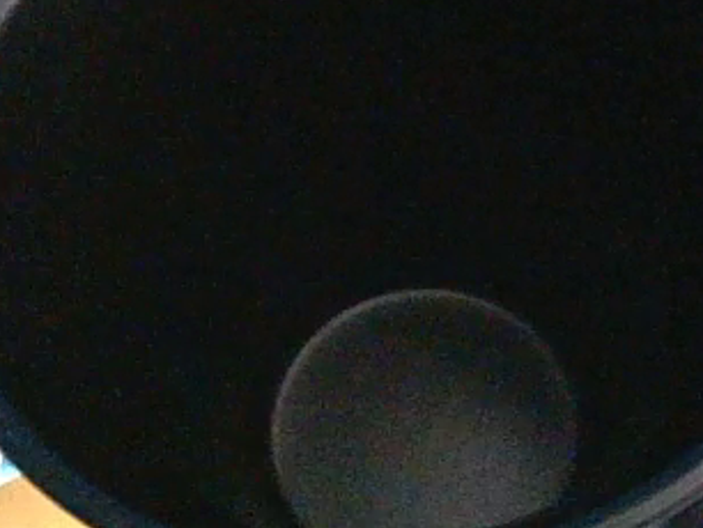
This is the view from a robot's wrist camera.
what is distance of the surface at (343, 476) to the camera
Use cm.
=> 13.3 cm.
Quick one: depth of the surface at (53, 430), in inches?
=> 3.0 in.
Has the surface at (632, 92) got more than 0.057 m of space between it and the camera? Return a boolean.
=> True
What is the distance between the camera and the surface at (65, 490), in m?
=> 0.065 m.
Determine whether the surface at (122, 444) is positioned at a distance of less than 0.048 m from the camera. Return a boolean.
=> False
